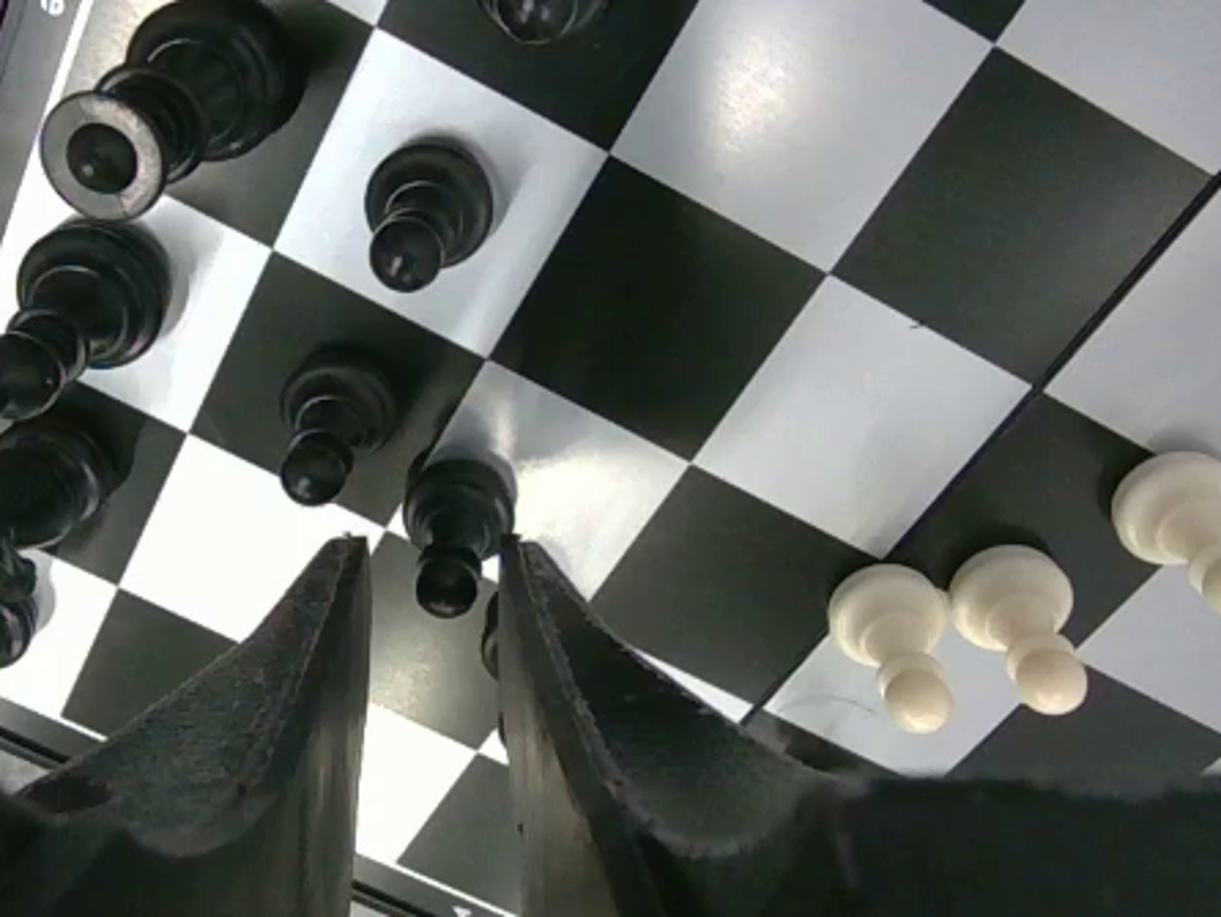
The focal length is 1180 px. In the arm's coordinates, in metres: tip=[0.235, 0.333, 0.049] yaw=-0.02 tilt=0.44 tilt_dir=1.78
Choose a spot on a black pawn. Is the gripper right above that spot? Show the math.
Black pawn: at (431, 209)
Going straight down, the gripper lands at: (432, 560)
Offset right in the image ≈ 0.000 m
Offset up in the image ≈ 0.044 m
Image right, in the arm's axes = (cos(yaw), sin(yaw)) = (cos(-0.02), sin(-0.02)) = (1.000, -0.020)
Image up, in the arm's axes = (-sin(yaw), cos(yaw)) = (0.020, 1.000)
Move = offset right × image right + offset up × image up = 0.000 × (1.000, -0.020) + 0.044 × (0.020, 1.000) = (0.001, 0.044) m
New position = tip + move = (0.235, 0.333) + (0.001, 0.044) = (0.236, 0.377) m
Distance to move = √(0.001² + 0.044²) = 0.044 m
Lined up (within 0.02 m)? 0.044 ≥ 0.02, so no
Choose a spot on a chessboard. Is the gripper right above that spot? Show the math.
Chessboard: at (1052, 160)
Going straight down, the gripper lands at: (432, 560)
Offset right in the image ≈ 0.072 m
Offset up in the image ≈ 0.048 m
Image right, in the arm's axes = (cos(yaw), sin(yaw)) = (cos(-0.02), sin(-0.02)) = (1.000, -0.020)
Image up, in the arm's axes = (-sin(yaw), cos(yaw)) = (0.020, 1.000)
Move = offset right × image right + offset up × image up = 0.072 × (1.000, -0.020) + 0.048 × (0.020, 1.000) = (0.073, 0.047) m
New position = tip + move = (0.235, 0.333) + (0.073, 0.047) = (0.308, 0.380) m
Distance to move = √(0.073² + 0.047²) = 0.087 m
Lined up (within 0.02 m)? 0.087 ≥ 0.02, so no
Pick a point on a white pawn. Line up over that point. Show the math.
White pawn: at (1181, 502)
Going straight down, the gripper lands at: (432, 560)
Offset right in the image ≈ 0.095 m
Offset up in the image ≈ 0.006 m
Image right, in the arm's axes = (cos(yaw), sin(yaw)) = (cos(-0.02), sin(-0.02)) = (1.000, -0.020)
Image up, in the arm's axes = (-sin(yaw), cos(yaw)) = (0.020, 1.000)
Move = offset right × image right + offset up × image up = 0.095 × (1.000, -0.020) + 0.006 × (0.020, 1.000) = (0.095, 0.004) m
New position = tip + move = (0.235, 0.333) + (0.095, 0.004) = (0.330, 0.337) m
Distance to move = √(0.095² + 0.004²) = 0.095 m
Lined up to begin with (within 0.02 m)? 0.095 ≥ 0.02, so no
